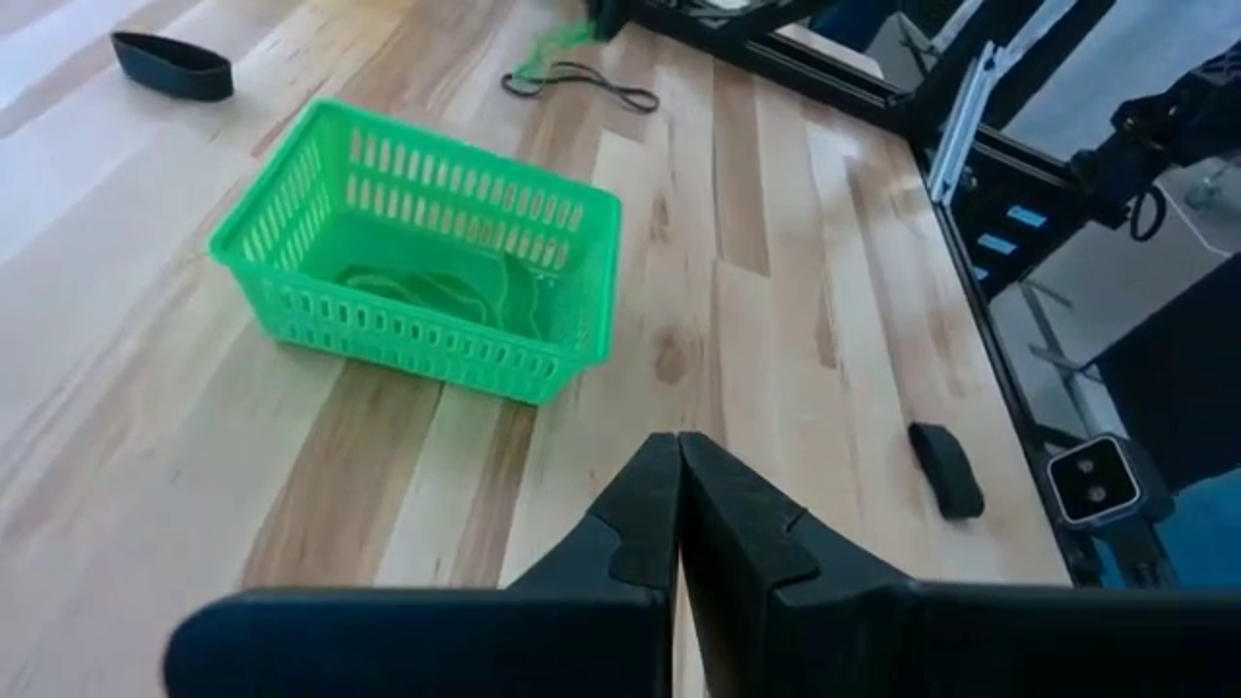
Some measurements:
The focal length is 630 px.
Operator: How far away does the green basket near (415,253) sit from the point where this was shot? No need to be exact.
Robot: The camera is 0.32 meters from the green basket near (415,253).
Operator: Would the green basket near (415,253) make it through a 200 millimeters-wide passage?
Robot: Yes.
